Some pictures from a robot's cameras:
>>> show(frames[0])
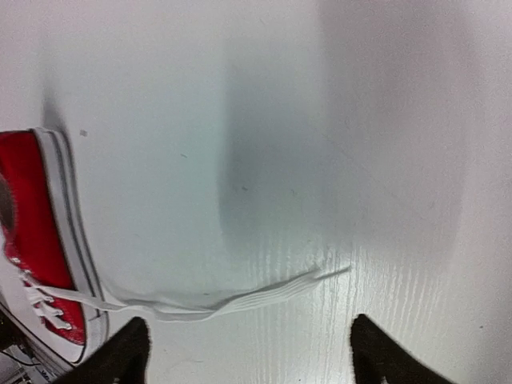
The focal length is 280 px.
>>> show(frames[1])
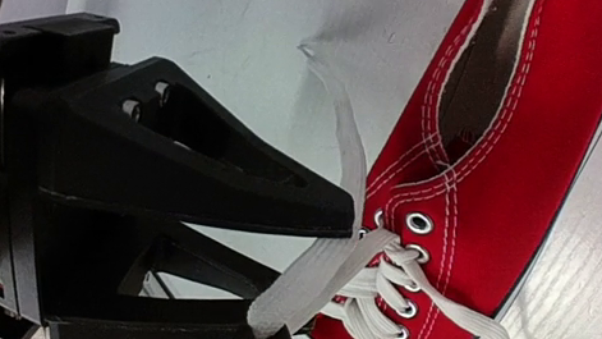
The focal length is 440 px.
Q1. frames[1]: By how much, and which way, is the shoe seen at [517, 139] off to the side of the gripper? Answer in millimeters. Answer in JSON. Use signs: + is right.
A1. {"right_mm": 76}

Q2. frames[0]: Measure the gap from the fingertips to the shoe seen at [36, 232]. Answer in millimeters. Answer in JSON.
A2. {"value_mm": 192}

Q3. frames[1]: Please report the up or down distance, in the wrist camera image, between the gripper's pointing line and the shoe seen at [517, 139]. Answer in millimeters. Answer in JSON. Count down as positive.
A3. {"down_mm": -27}

